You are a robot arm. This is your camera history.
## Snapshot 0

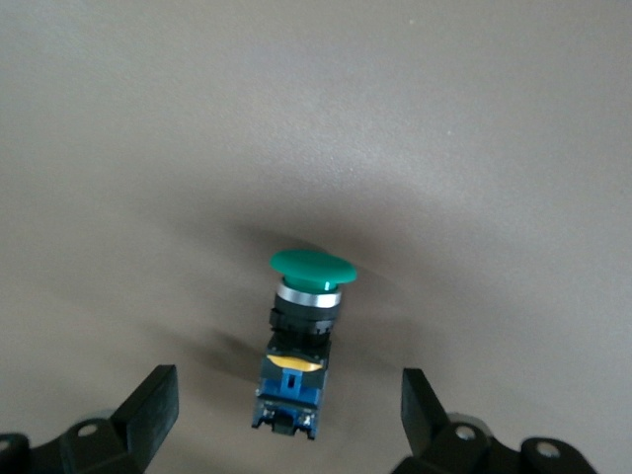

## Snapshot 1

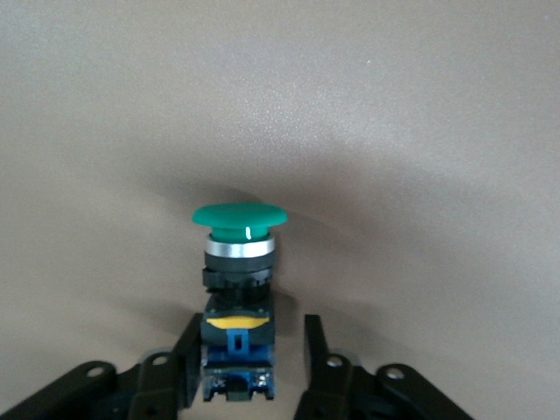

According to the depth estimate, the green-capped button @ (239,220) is 13 cm from the camera.
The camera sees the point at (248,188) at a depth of 16 cm.
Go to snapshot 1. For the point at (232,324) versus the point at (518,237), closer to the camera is the point at (232,324).
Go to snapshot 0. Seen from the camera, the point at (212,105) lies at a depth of 18 cm.
